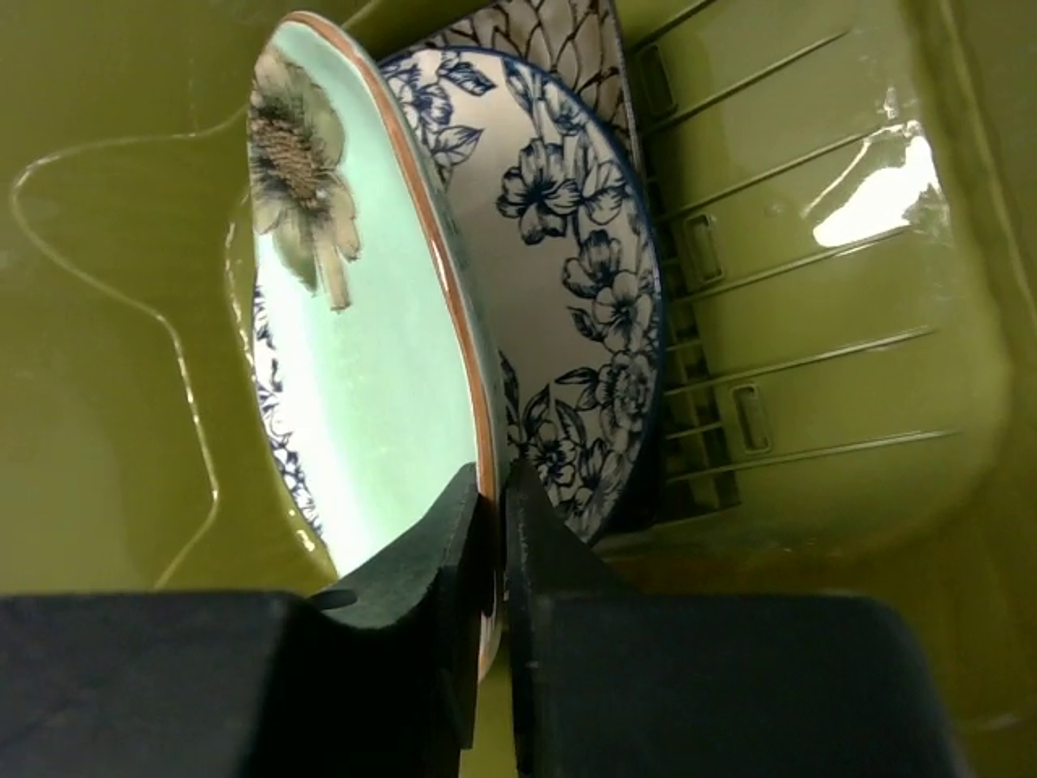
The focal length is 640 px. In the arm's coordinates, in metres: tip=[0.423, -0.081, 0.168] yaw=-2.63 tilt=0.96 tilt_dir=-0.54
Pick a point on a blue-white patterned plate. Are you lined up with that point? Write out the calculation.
Blue-white patterned plate: at (541, 187)
Spot straight below the gripper: (616, 441)
Offset right in the image ≈ -0.021 m
Offset up in the image ≈ 0.078 m
Image right, in the arm's axes = (cos(yaw), sin(yaw)) = (cos(-2.63), sin(-2.63)) = (-0.872, -0.490)
Image up, in the arm's axes = (-sin(yaw), cos(yaw)) = (0.490, -0.872)
Move = offset right × image right + offset up × image up = -0.021 × (-0.872, -0.490) + 0.078 × (0.490, -0.872) = (0.057, -0.058) m
Goal = tip + move = (0.423, -0.081) + (0.057, -0.058) = (0.480, -0.139) m
Length of the move = √(0.057² + (-0.058)²) = 0.081 m
Lined up (within 0.02 m)? 0.081 ≥ 0.02, so no
